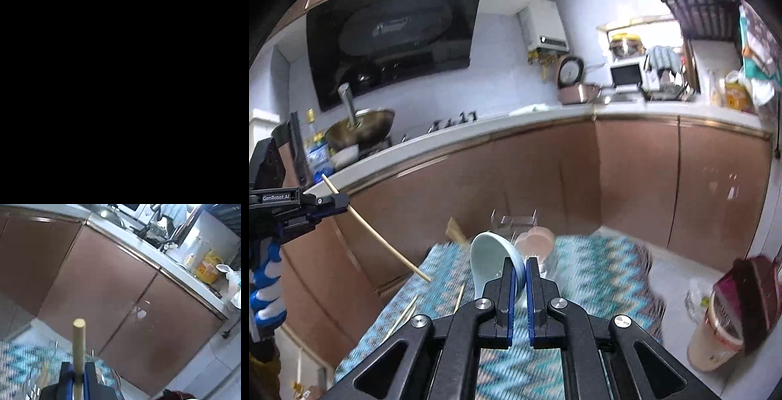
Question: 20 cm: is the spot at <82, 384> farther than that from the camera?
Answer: no

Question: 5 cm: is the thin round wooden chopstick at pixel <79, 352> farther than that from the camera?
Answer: yes

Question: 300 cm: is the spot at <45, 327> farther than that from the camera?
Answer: no

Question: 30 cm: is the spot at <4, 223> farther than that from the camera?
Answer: yes

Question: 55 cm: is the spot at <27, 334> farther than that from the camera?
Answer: yes

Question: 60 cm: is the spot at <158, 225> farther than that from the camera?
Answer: yes

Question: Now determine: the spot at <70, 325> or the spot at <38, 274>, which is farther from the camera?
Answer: Checking the spot at <70, 325> against the spot at <38, 274>, the farther from the camera turns out to be the spot at <70, 325>.

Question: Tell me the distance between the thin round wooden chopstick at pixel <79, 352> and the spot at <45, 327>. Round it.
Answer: distance from the thin round wooden chopstick at pixel <79, 352> to the spot at <45, 327> is roughly 126 cm

